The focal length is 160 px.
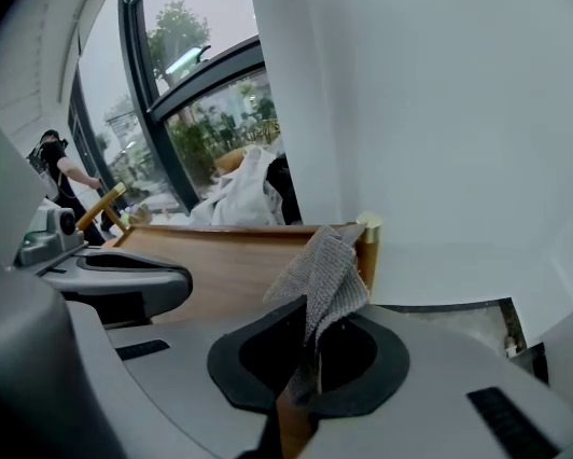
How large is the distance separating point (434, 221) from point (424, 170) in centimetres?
13.5

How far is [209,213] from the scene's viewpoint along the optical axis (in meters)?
0.65

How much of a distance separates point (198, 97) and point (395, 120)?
80.9 centimetres

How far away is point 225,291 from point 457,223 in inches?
19.00

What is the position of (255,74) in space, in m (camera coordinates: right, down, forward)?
(-0.140, -0.577, 0.468)

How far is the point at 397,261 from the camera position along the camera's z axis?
399 mm

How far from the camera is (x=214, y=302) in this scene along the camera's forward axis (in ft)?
0.57

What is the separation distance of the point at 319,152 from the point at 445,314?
2.810 feet

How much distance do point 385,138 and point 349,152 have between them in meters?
0.07

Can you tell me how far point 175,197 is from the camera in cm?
96.7

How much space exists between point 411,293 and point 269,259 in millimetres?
583

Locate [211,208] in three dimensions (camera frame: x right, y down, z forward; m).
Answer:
(-0.300, -0.080, 0.630)

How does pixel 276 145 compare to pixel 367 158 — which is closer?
pixel 367 158

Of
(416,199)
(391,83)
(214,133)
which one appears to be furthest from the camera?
(214,133)

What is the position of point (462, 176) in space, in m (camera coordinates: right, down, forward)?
(0.345, -0.101, 0.199)

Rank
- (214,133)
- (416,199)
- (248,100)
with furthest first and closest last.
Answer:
1. (214,133)
2. (248,100)
3. (416,199)

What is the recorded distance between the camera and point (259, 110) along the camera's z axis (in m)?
0.58

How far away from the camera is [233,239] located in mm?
238

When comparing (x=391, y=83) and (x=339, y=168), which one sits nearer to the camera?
(x=391, y=83)

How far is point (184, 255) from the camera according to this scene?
0.819 ft

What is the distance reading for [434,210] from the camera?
26.9 cm

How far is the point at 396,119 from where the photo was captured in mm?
199

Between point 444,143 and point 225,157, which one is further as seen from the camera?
point 225,157
